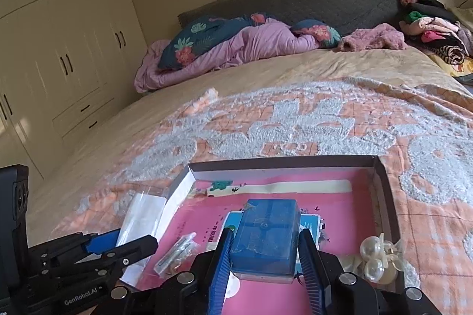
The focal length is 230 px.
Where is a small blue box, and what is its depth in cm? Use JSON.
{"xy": [263, 252], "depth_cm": 10.3}
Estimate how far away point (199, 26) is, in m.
1.264
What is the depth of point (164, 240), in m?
0.292
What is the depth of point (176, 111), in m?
0.768
